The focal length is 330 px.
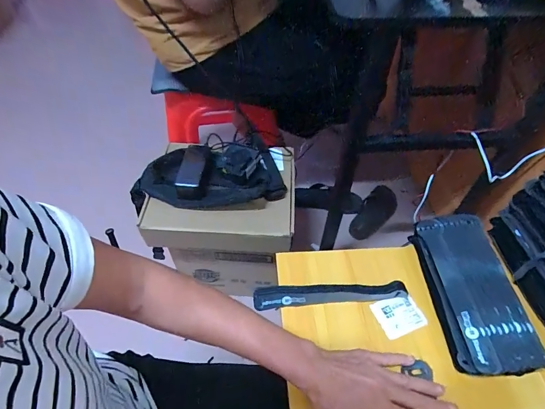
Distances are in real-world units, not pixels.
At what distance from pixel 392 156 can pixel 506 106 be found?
51.1cm

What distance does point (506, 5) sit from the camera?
0.50 m

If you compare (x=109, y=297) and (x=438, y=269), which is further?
(x=438, y=269)

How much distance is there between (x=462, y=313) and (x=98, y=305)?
0.41 m

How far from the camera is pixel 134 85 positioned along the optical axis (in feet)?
2.75

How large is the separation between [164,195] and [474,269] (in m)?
0.59

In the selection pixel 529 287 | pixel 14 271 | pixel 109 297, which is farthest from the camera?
pixel 529 287

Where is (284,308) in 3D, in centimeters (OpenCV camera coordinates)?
(1.6, 13.8, 44.4)

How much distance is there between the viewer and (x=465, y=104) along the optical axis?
665 millimetres

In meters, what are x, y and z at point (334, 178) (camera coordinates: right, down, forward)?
(0.227, -0.095, 1.228)

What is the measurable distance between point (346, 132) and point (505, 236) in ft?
1.97

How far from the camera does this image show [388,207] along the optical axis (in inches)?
44.83

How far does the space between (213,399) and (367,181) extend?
94.7 cm

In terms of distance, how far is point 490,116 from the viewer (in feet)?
2.20

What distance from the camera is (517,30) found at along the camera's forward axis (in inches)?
21.14

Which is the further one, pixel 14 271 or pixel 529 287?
pixel 529 287

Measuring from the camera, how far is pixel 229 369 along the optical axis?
51.4cm

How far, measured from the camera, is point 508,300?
41.0 centimetres

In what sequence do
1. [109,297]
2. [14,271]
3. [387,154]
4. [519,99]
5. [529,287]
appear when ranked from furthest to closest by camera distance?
[387,154], [519,99], [529,287], [109,297], [14,271]

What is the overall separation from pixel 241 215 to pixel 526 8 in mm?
599

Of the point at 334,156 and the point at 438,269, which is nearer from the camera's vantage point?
the point at 438,269

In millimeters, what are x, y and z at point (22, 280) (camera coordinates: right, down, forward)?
(-171, 52, 228)

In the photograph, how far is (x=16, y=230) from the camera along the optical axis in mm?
227
